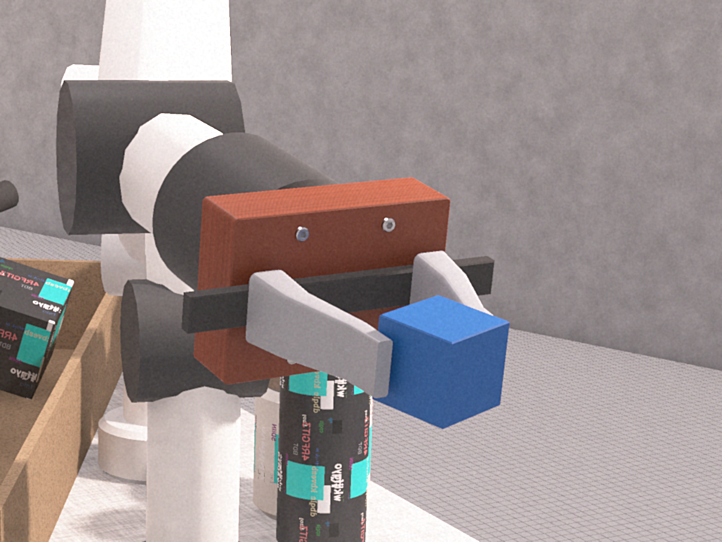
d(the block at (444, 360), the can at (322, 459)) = 0.53 m
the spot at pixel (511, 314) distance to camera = 4.71 m
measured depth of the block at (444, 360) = 0.61 m
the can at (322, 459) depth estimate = 1.14 m
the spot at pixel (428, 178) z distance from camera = 4.80 m
